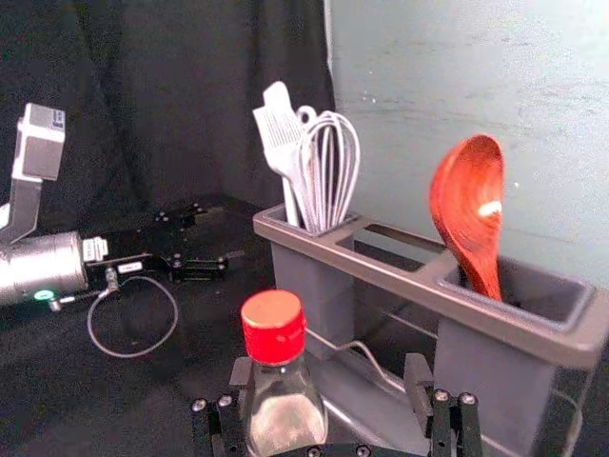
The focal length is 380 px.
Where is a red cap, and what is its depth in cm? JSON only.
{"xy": [273, 319], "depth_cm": 17.1}
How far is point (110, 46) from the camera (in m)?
0.673
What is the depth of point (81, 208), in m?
0.721
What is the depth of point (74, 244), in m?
0.348
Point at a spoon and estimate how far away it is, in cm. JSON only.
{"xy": [466, 195], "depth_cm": 21.2}
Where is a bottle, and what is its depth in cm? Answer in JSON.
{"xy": [286, 416], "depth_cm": 18.9}
